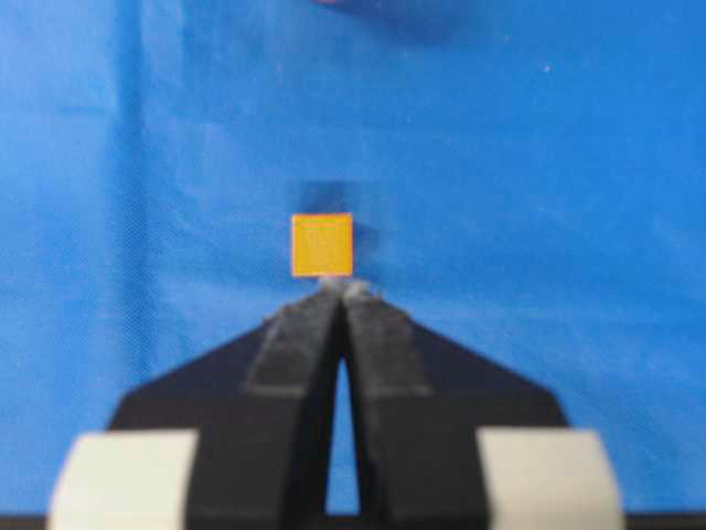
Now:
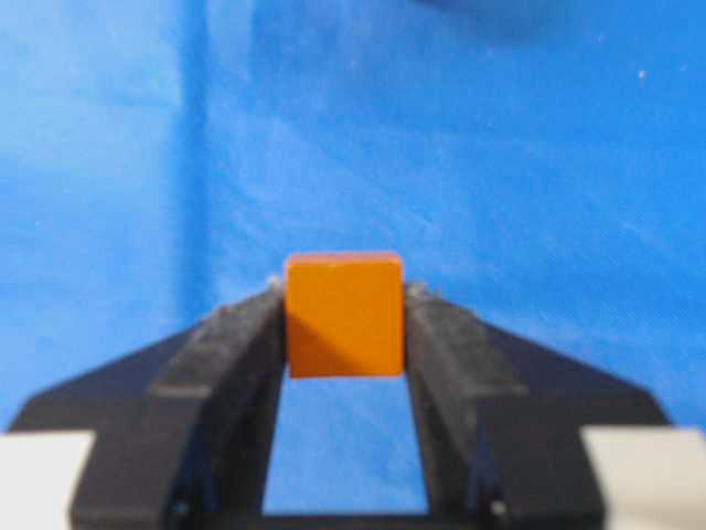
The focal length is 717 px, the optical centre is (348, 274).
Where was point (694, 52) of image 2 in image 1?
[593, 46]
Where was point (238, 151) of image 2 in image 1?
[174, 153]
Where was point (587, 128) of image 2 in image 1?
[499, 120]
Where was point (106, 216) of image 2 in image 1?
[49, 220]
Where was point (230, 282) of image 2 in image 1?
[170, 277]
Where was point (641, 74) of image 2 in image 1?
[546, 69]
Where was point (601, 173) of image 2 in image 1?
[515, 161]
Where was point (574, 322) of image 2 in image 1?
[498, 301]
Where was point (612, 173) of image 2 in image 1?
[525, 161]
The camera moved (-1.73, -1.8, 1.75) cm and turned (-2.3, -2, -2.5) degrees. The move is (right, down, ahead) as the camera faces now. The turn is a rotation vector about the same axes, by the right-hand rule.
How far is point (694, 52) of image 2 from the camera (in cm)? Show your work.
Same point in image 1: (593, 46)
Lens distortion: small
Without the rotation = (593, 46) rotated by (2.3, 2, 2.5) degrees = (636, 22)
Disparity in x = 636 - 694 = -58 px
Pixels from centre = 636 - 348 = 288 px
Depth = (focal length * move right - pixels from centre * move ahead) / disparity = (717 * (-1.73) - 288 * 1.75) / (-58) = (-1240.41 - 504) / (-58) = -1744.41 / (-58) = 30.1 cm
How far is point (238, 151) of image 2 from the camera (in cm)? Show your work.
Same point in image 1: (174, 153)
Lens distortion: small
Without the rotation = (174, 153) rotated by (2.3, 2, 2.5) degrees = (205, 117)
Disparity in y = 117 - 151 = -34 px
Pixels from centre = 117 - 274 = -157 px
Depth = (focal length * move down - pixels from centre * move ahead) / disparity = (717 * (-1.8) - (-157) * 1.75) / (-34) = (-1290.6 - (-274.75)) / (-34) = -1015.85 / (-34) = 29.9 cm
